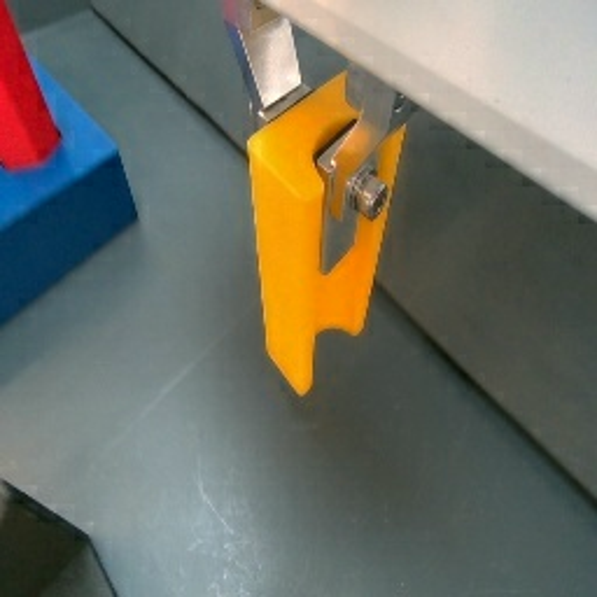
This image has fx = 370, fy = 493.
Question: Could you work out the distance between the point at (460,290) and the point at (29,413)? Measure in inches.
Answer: 10.6

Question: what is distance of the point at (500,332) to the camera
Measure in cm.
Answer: 22.1

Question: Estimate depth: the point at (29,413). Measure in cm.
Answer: 21.4

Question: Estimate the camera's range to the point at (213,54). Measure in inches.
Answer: 13.3

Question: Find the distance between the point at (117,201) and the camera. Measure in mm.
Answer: 267

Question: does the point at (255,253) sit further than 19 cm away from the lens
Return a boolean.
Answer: true

